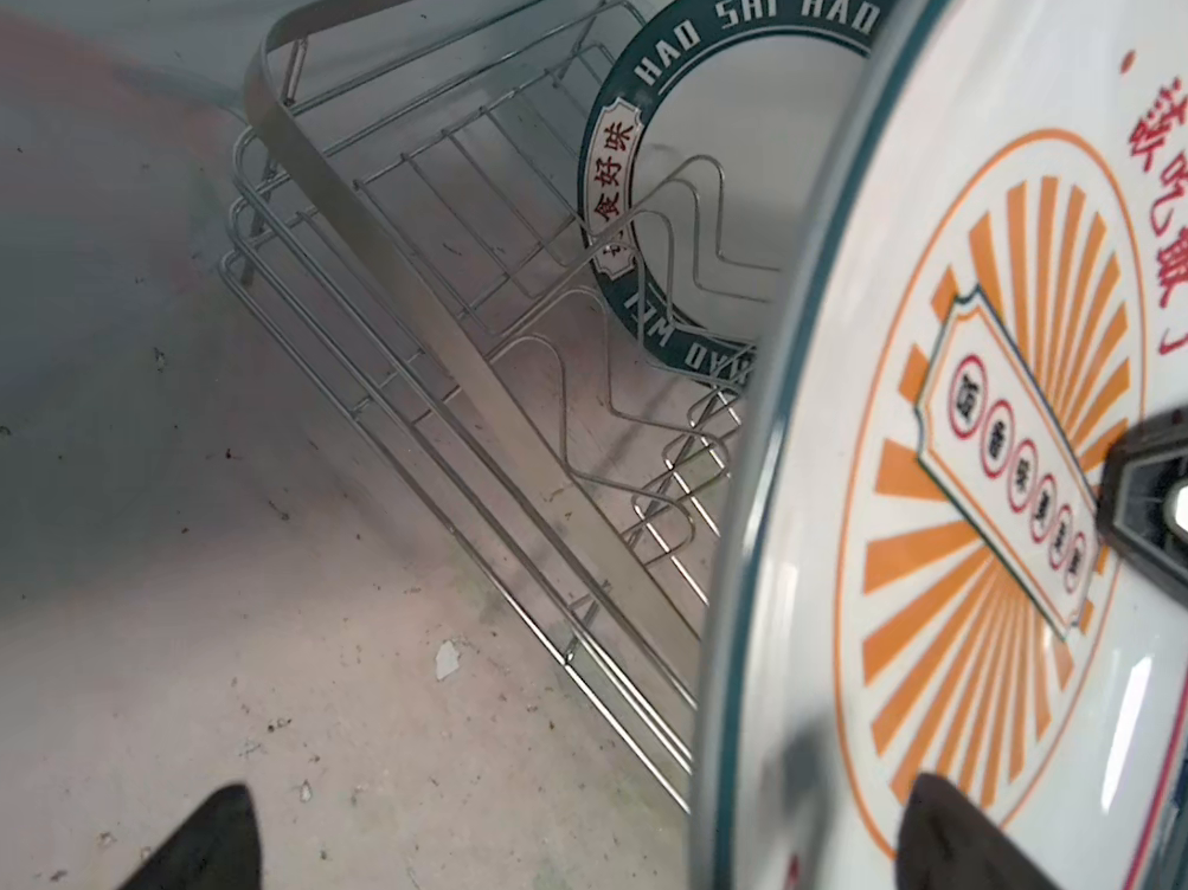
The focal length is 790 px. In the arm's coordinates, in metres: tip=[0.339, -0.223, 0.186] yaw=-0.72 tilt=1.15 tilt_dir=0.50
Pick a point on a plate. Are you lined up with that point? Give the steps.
Plate: pixel (1020, 295)
Going straight down, the gripper lands at: (567, 816)
Error right in the image ≈ 0.055 m
Error up in the image ≈ 0.067 m
Image right, in the arm's axes = (cos(yaw), sin(yaw)) = (cos(-0.72), sin(-0.72)) = (0.752, -0.659)
Image up, in the arm's axes = (-sin(yaw), cos(yaw)) = (0.659, 0.752)
Move = error right × image right + error up × image up = 0.055 × (0.752, -0.659) + 0.067 × (0.659, 0.752) = (0.086, 0.014) m
New position = tip + move = (0.339, -0.223) + (0.086, 0.014) = (0.425, -0.209) m
Length of the move = √(0.086² + 0.014²) = 0.087 m
Lined up (within 0.02 m)? 0.087 ≥ 0.02, so no
